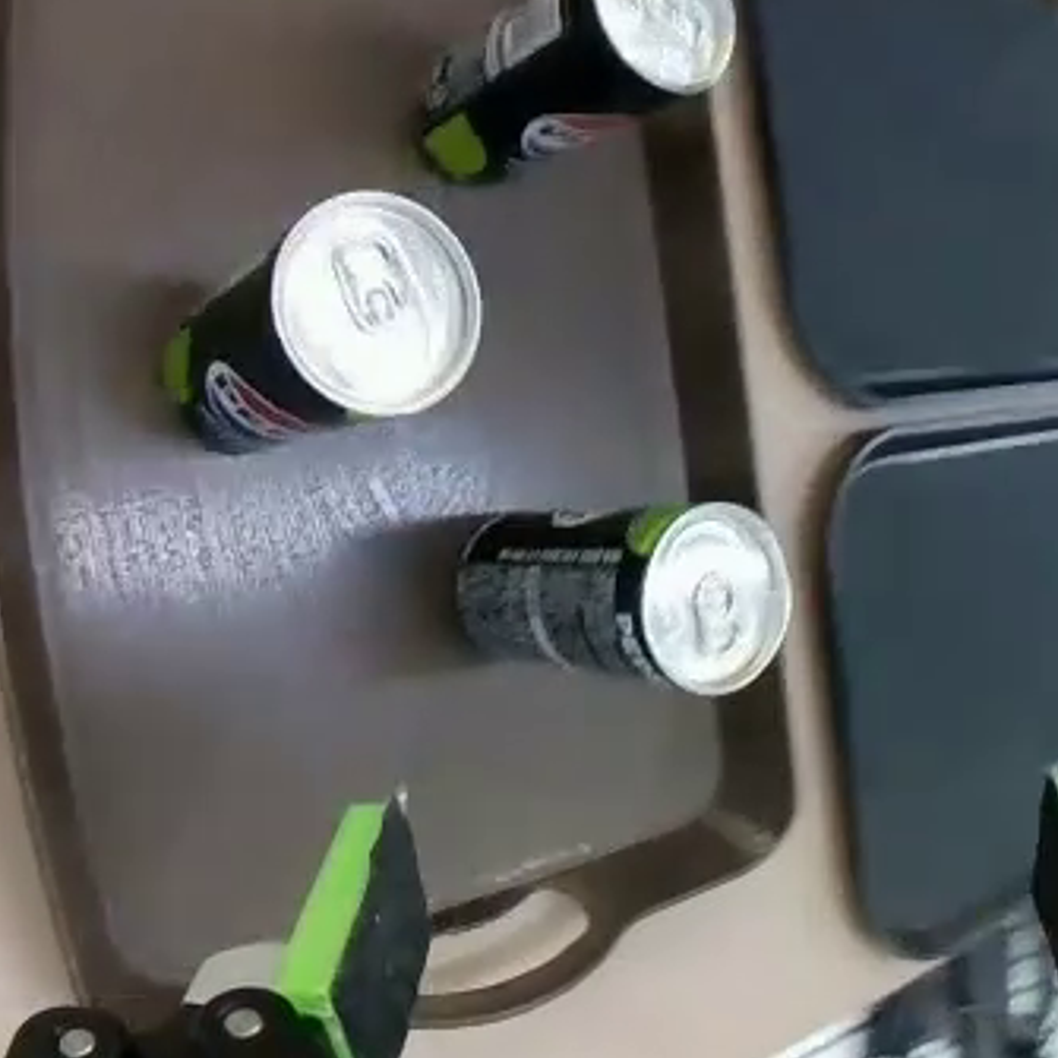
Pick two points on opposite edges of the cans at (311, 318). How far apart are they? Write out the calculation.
True size ≈ 4.7 cm
Endpoints: (260, 261), (399, 416)
Apparent size = sqrt((399 - 260)^2 + (416 - 261)^2) = 208 px
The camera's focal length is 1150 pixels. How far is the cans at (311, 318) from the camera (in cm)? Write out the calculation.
Distance from the camera = focal length * true size / apparent size = 1150 * 4.7 / 208 = 26.0 cm
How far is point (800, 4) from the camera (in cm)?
52.9
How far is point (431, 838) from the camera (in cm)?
37.4
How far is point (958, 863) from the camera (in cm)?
54.6
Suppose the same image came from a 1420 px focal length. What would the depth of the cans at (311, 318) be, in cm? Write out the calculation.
Distance from the camera = focal length * true size / apparent size = 1420 * 4.7 / 208 = 32.1 cm
